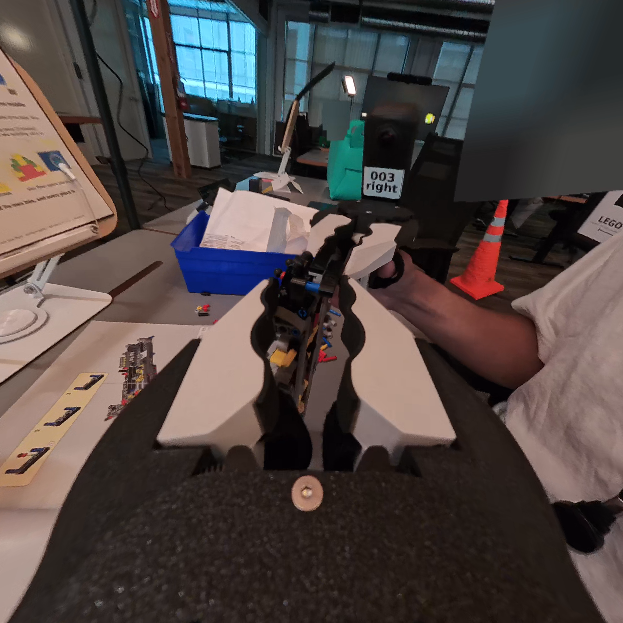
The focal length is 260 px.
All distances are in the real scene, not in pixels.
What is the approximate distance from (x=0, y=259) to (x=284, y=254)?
1.145ft

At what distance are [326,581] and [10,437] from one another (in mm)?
394

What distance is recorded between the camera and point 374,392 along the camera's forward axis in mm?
75

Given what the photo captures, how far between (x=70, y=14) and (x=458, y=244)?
5.707 m

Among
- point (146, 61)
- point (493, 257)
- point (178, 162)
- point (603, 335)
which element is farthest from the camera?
point (146, 61)

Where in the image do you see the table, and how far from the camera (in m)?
(141, 296), 0.487 m

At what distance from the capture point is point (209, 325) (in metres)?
0.444

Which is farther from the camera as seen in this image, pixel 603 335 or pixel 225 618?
pixel 603 335

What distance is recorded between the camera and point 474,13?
422.1cm

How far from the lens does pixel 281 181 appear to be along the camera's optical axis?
1344 millimetres

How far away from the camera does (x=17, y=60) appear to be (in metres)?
2.921

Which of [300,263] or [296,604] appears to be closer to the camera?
[296,604]

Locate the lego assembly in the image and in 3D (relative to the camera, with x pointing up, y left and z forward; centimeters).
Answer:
(296, 323), at (-0.6, 0.8, 13.8)

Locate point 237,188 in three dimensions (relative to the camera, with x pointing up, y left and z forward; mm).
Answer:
(601, 364, 1276)

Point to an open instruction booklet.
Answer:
(101, 377)

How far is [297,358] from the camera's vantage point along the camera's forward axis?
147 mm

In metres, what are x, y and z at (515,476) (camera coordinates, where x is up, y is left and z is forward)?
(-0.035, -0.044, 0.056)

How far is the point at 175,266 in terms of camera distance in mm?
590

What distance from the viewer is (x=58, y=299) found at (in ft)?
1.474

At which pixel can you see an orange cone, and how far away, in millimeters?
(482, 262), 1997 millimeters

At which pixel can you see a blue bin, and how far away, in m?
[229, 269], 0.484 m

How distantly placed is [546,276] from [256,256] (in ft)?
11.082
